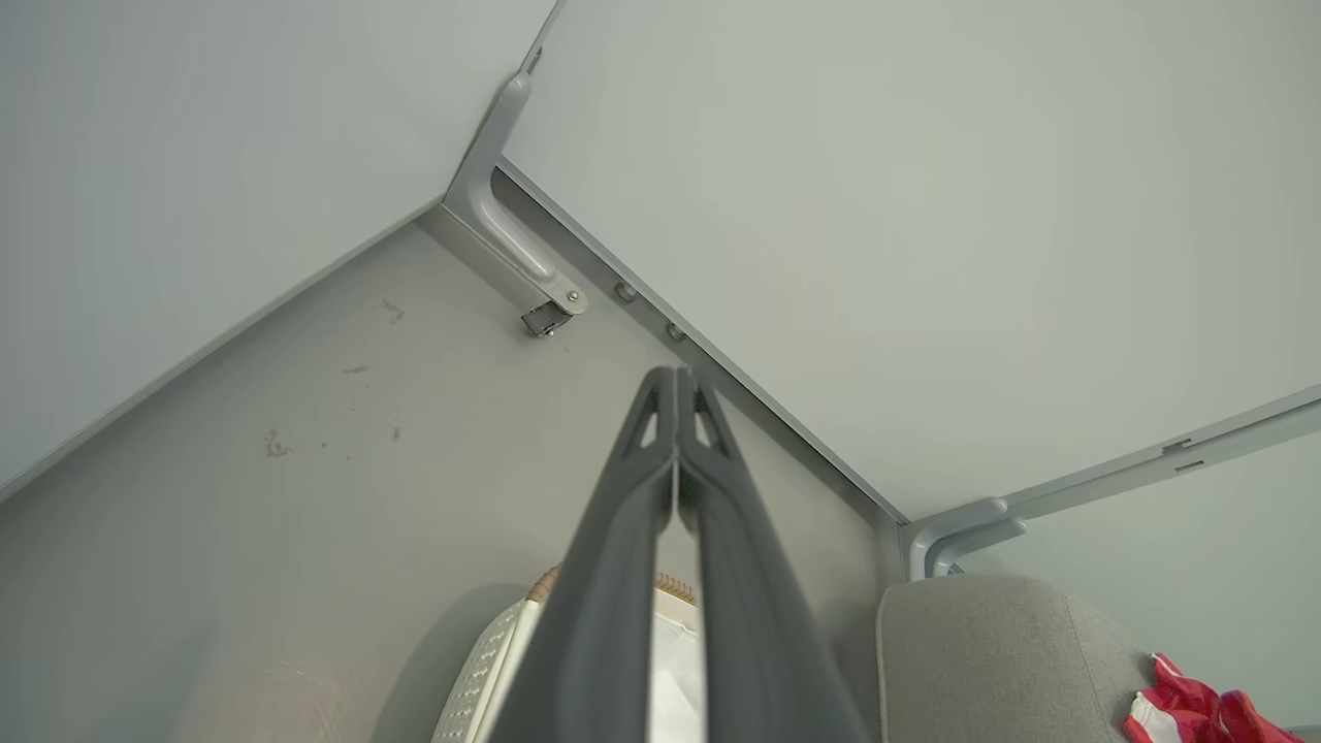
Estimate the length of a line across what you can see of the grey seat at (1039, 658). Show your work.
True size ≈ 28.3 cm
Opposite edges: (878, 658), (1151, 658)
Size in the image = 1151 - 878 = 273 px
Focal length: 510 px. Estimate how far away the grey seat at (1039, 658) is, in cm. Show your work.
Distance from the camera = focal length · true size / size in the image = 510 · 28.3 / 273 = 52.9 cm
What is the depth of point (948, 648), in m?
0.55
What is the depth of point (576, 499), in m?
0.58
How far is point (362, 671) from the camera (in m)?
0.38
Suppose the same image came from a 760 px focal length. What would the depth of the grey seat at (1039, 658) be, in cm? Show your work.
Distance from the camera = focal length · true size / size in the image = 760 · 28.3 / 273 = 78.8 cm
